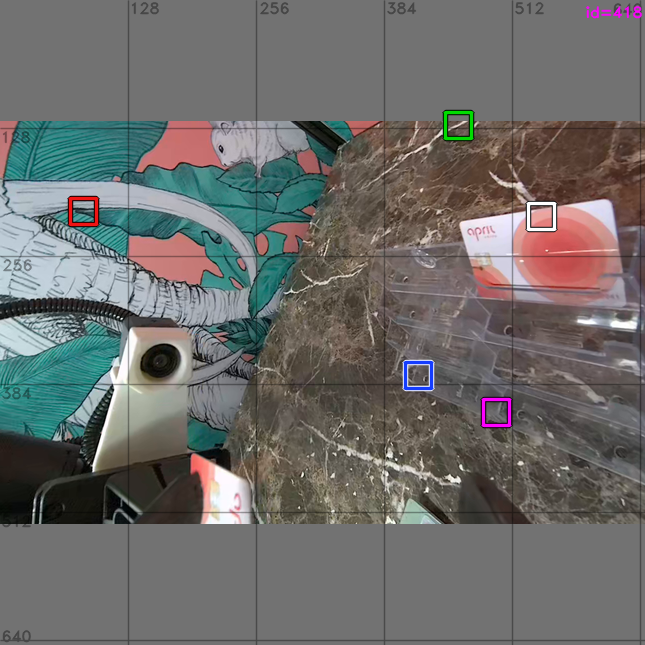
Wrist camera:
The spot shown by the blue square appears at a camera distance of 357 millimeters.
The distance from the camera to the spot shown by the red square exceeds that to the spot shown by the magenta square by 329 millimeters.
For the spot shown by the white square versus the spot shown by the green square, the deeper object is the spot shown by the green square.
